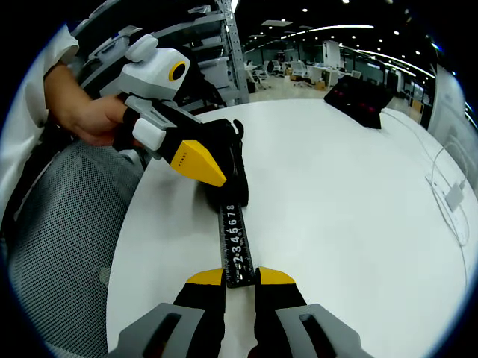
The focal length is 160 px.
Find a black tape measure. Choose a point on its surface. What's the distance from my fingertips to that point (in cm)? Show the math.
Where the fingertips would meet: pixel (245, 261), depth ≈ 12.5 cm
Black tape measure: pixel (237, 266), depth ≈ 11.2 cm
Forward = object depth - fingertip depth = 11.2 - 12.5 = -1.3 cm
Right of the fingertips ≈ -0.6 cm
Down from the fingertips ≈ -0.2 cm
Straight-line distance = sqrt(forward^2 + right^2 + down^2) = sqrt((-1.3)^2 + (-0.6)^2 + (-0.2)^2) = 1.4 cm
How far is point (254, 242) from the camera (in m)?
0.150
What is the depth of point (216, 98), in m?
0.791
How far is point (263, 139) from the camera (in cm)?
28.1
